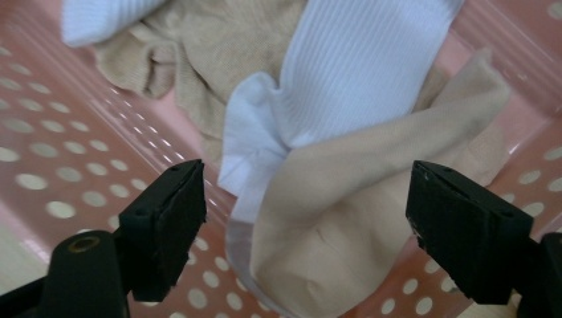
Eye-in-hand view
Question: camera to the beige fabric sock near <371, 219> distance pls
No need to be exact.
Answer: Around 14 cm.

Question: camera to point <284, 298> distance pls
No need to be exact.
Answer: Around 14 cm.

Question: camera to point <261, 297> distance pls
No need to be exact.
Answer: Around 15 cm.

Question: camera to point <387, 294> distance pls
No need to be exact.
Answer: Around 15 cm.

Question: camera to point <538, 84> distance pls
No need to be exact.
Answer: Around 15 cm.

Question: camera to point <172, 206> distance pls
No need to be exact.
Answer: Around 7 cm.

